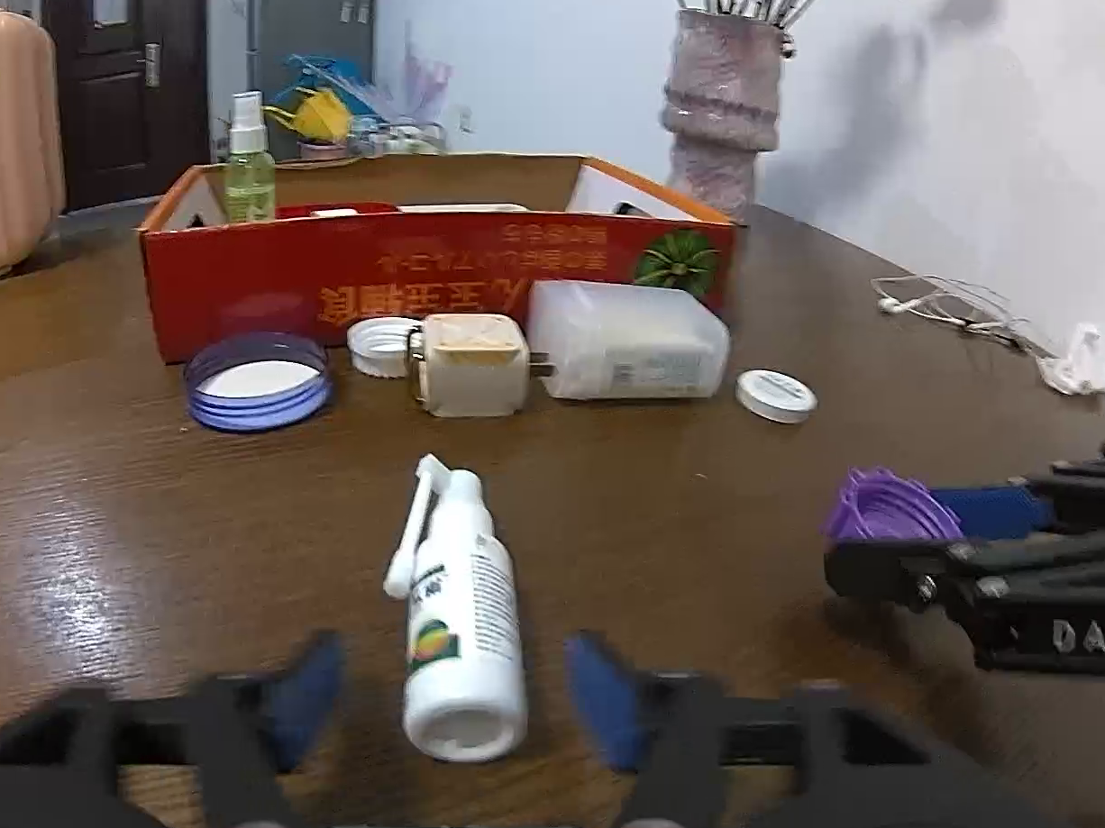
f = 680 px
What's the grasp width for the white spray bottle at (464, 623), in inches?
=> ~1.1 inches
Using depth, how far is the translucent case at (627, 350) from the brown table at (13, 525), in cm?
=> ~26.2 centimeters
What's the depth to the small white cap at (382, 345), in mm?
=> ~307 millimeters
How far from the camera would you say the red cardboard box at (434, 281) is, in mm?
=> ~327 millimeters
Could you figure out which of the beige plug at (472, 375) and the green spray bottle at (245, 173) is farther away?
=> the green spray bottle
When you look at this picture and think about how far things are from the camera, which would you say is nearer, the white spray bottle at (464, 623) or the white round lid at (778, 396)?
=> the white spray bottle
